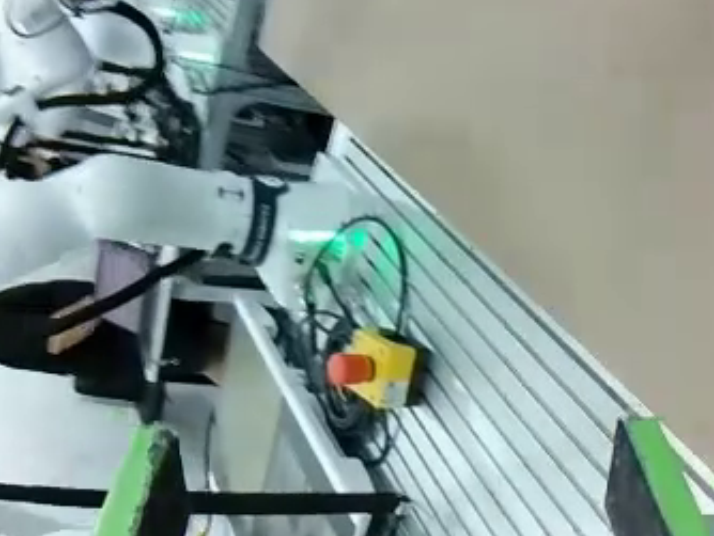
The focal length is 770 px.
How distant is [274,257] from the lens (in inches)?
42.02

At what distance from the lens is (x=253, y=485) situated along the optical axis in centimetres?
119.2

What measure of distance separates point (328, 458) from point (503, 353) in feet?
1.08

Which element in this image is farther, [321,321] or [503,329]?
[321,321]

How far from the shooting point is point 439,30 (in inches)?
25.64

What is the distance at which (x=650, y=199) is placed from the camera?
41.1cm

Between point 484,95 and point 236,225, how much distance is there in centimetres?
53.0

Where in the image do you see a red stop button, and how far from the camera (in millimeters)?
[364,368], 861 millimeters

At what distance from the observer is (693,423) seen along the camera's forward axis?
0.37 m

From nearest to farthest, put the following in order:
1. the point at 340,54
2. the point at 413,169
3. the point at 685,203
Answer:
the point at 685,203
the point at 413,169
the point at 340,54

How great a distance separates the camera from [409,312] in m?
0.93

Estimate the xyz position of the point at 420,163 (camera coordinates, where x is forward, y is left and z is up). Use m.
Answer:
(0.658, -0.054, 0.090)

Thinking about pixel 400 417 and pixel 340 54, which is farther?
pixel 400 417

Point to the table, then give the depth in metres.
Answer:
(708, 24), 0.377 metres

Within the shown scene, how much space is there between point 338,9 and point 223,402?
0.78 metres

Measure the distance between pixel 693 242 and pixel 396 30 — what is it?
0.43 metres

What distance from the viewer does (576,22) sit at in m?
0.48

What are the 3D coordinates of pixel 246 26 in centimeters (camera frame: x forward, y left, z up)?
(196.7, 29.4, 63.7)

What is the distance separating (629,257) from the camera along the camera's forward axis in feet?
1.39
